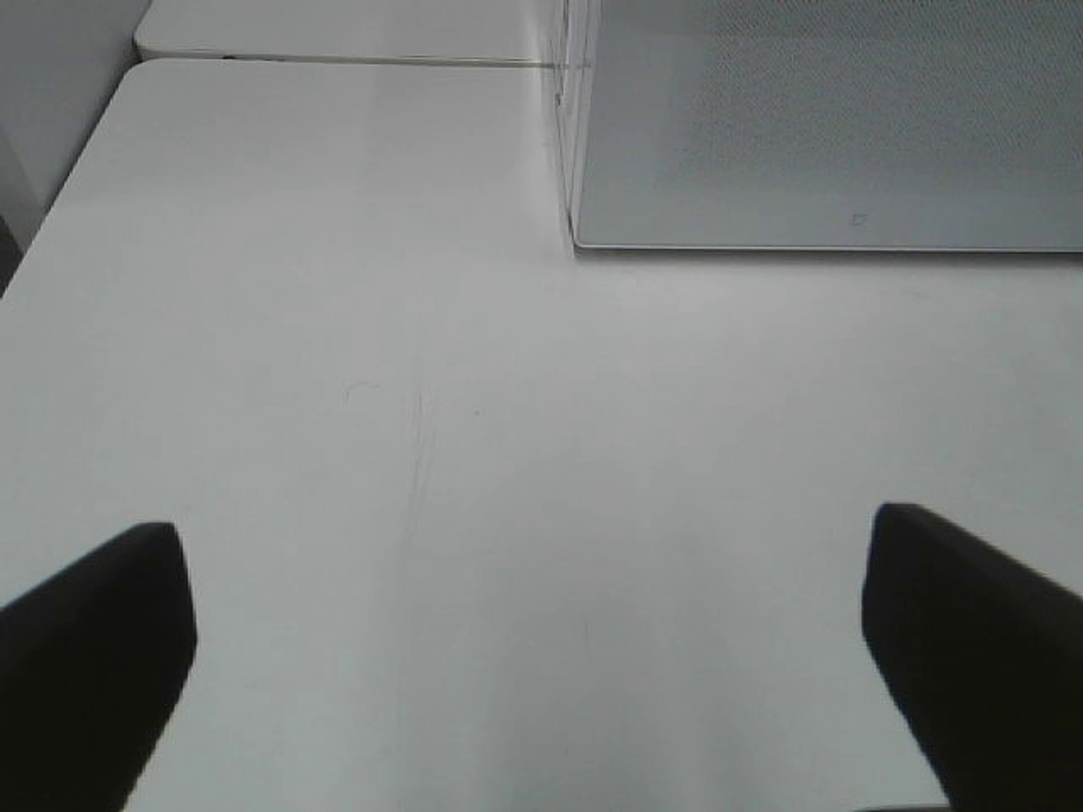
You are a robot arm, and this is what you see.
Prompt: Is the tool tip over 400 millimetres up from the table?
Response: no

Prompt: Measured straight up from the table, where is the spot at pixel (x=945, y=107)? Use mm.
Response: 110 millimetres

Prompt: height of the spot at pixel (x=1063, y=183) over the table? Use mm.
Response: 60 millimetres

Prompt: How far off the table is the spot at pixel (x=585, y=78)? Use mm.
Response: 120 millimetres

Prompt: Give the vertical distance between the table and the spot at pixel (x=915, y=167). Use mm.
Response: 72 millimetres

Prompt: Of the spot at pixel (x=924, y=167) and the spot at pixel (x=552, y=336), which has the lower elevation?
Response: the spot at pixel (x=552, y=336)

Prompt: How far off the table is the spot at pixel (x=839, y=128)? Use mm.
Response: 97 millimetres

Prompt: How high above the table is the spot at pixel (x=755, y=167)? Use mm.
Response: 72 millimetres

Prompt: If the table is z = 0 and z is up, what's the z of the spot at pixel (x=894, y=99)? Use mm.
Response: 115 millimetres

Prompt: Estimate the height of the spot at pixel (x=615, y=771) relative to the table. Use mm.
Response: 0 millimetres

